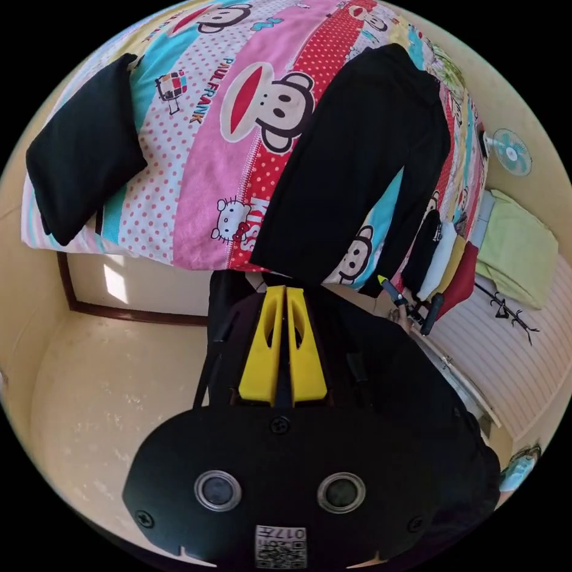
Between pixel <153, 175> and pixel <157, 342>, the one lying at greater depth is pixel <157, 342>.
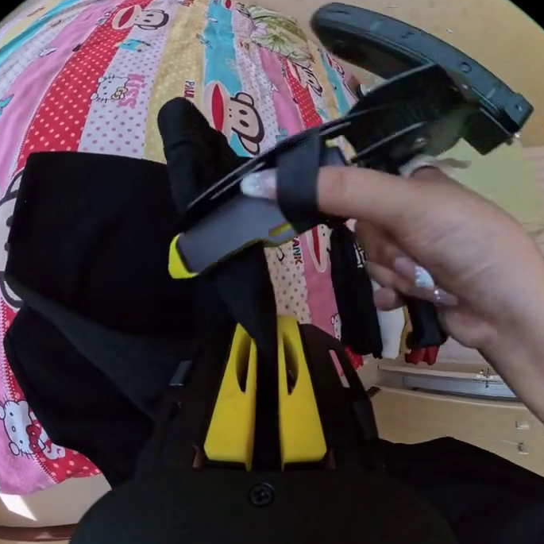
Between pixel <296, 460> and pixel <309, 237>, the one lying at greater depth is pixel <309, 237>.
